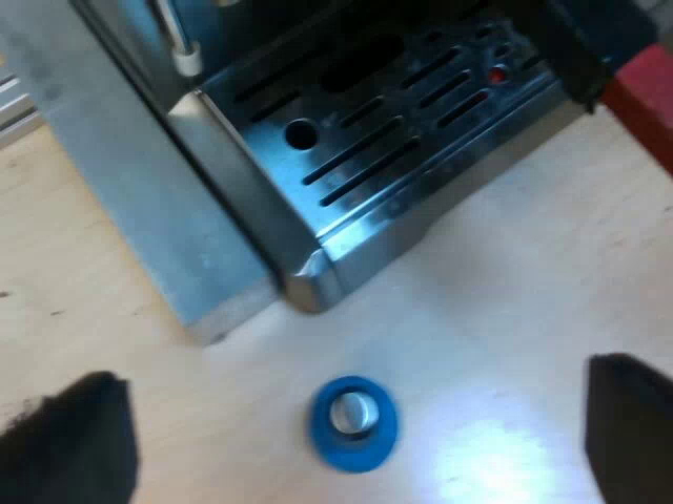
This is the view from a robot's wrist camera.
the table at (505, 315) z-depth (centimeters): 37.2
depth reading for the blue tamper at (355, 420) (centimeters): 28.6
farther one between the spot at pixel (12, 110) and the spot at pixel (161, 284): spot at pixel (12, 110)
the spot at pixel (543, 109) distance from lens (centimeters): 35.7
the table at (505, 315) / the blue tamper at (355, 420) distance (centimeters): 13.0
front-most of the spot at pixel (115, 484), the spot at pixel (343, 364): spot at pixel (115, 484)
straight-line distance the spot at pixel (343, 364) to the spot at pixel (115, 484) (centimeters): 25.8
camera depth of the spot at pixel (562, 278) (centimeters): 37.9
